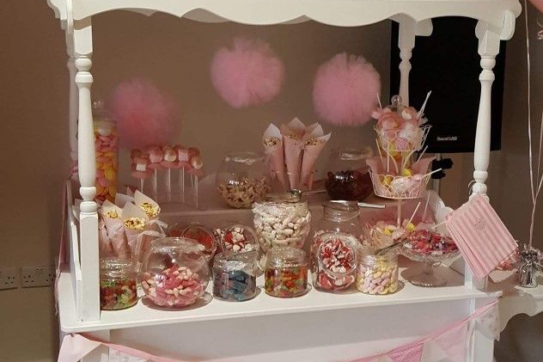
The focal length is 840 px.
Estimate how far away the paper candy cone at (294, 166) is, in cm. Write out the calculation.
Edge pixels: (289, 135), (291, 190)
Real span ≈ 15.5 cm
Apparent span = √((291 - 289)² + (190 - 135)²) = 55 px
Distance = focal length × real span / apparent span = 840 × 15.5 / 55 = 236.7 cm
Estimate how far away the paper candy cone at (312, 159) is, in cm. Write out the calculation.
Edge pixels: (323, 129), (301, 188)
Real span ≈ 17.7 cm
Apparent span = √((323 - 301)² + (188 - 129)²) = 63 px
Distance = focal length × real span / apparent span = 840 × 17.7 / 63 = 236.0 cm
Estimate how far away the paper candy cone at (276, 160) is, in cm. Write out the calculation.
Edge pixels: (275, 125), (280, 185)
Real span ≈ 17.0 cm
Apparent span = √((280 - 275)² + (185 - 125)²) = 60 px
Distance = focal length × real span / apparent span = 840 × 17.0 / 60 = 238.0 cm
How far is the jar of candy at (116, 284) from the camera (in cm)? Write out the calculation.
Edge pixels: (117, 258), (117, 310)
Real span ≈ 11.7 cm
Apparent span = 310 - 258 = 52 px
Distance = focal length × real span / apparent span = 840 × 11.7 / 52 = 189.0 cm
